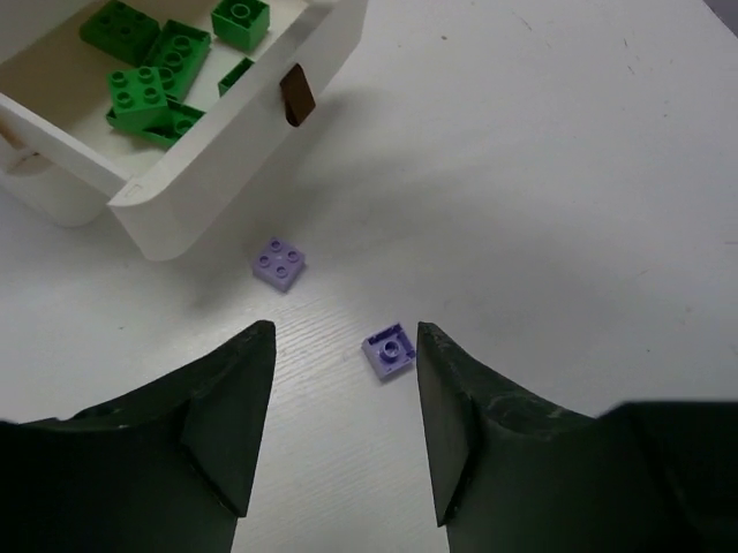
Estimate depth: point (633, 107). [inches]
20.0 in

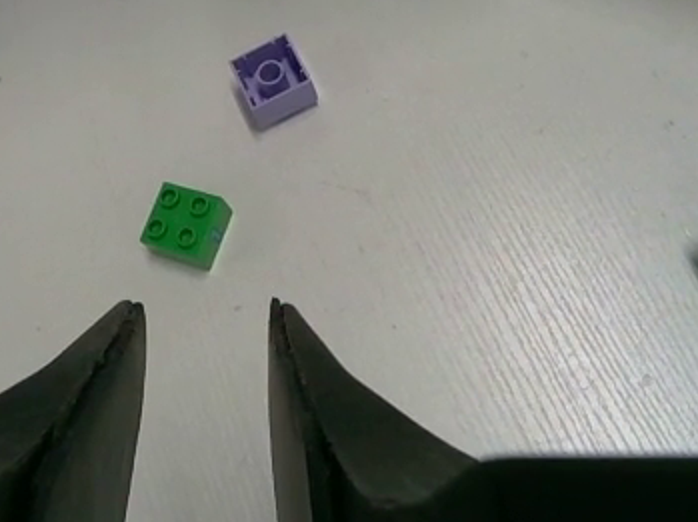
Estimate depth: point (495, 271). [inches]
13.8 in

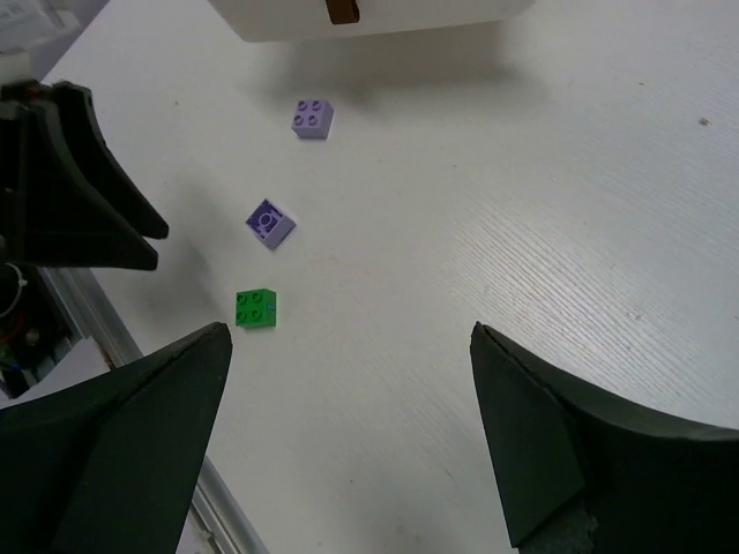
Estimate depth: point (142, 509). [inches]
3.6 in

